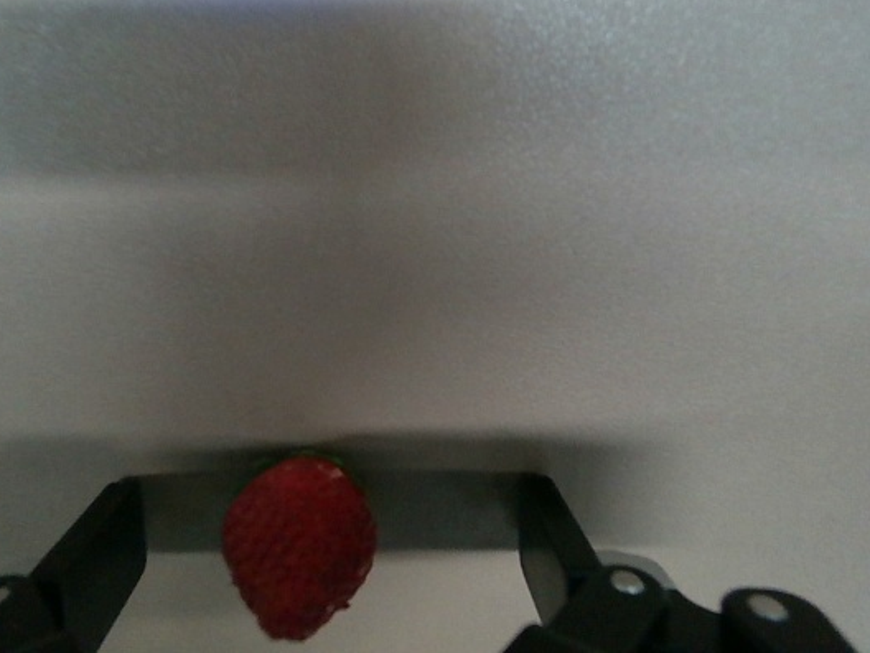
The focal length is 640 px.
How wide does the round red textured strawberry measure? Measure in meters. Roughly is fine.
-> 0.03 m.
